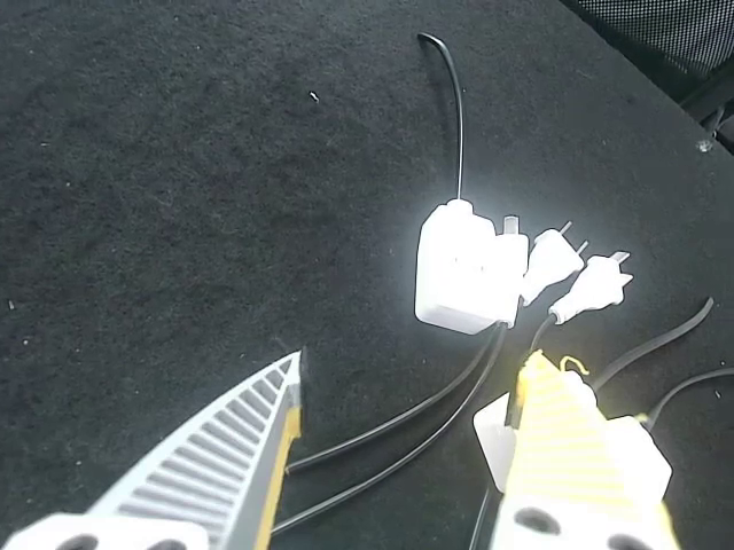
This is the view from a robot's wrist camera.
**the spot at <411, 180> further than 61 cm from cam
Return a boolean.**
false

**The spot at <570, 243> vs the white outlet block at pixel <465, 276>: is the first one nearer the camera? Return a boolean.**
false

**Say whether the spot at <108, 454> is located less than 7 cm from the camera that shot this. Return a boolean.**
false

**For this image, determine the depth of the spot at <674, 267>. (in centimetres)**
28.8

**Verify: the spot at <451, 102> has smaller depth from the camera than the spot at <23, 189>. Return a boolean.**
false

